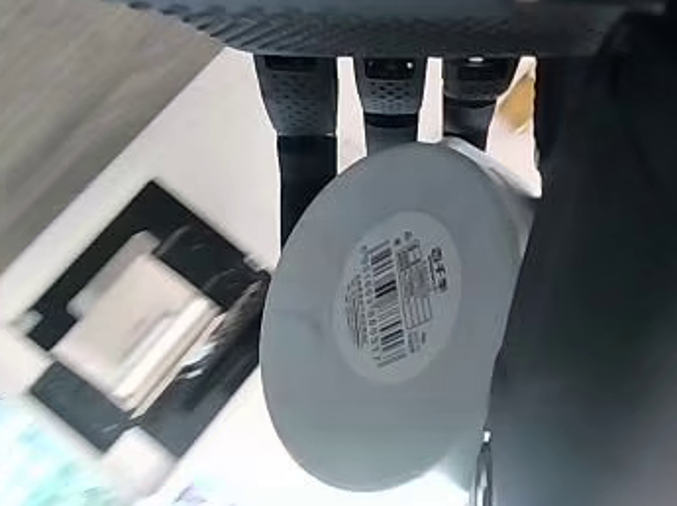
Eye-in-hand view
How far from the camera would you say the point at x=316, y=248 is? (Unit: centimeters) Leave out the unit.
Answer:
13.4
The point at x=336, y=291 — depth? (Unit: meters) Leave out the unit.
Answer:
0.126
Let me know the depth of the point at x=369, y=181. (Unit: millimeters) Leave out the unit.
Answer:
127
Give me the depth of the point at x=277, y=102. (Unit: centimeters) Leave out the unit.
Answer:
13.7
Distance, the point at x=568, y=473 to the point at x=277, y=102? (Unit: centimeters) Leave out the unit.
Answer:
10.4
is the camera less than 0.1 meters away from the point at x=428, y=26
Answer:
yep
